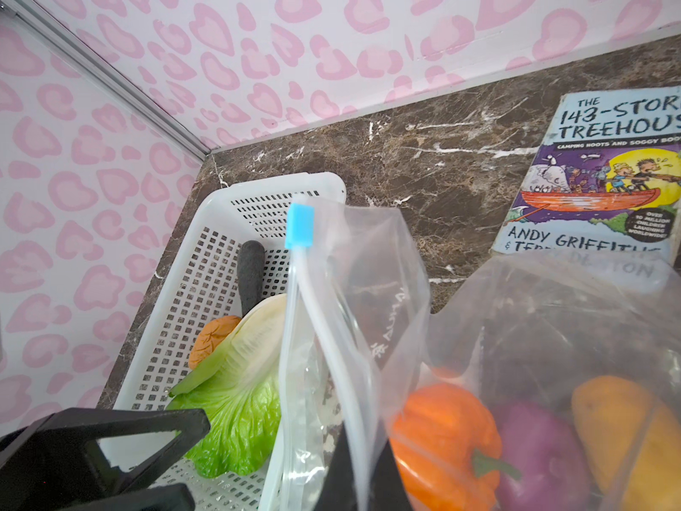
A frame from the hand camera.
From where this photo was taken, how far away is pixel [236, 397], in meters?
0.300 meters

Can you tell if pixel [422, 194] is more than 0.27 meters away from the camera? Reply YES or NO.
YES

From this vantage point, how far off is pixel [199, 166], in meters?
0.798 meters

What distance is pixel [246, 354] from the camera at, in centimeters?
30.5 centimeters

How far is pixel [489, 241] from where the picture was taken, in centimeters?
31.2 centimeters

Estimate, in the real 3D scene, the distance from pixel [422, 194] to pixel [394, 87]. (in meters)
0.220 meters

